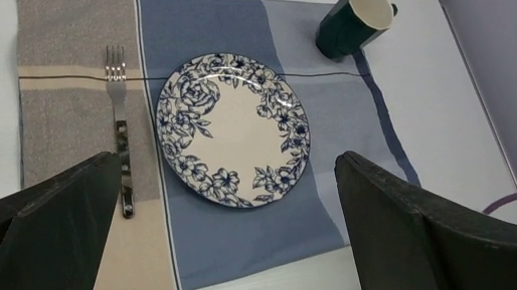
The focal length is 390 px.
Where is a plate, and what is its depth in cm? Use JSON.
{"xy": [230, 119], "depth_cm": 52.6}
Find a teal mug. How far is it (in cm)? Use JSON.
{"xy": [362, 15], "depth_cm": 55.8}
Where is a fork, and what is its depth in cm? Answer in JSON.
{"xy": [116, 65], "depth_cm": 49.2}
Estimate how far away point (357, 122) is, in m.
0.61
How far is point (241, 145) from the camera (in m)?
0.52
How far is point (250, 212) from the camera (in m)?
0.49
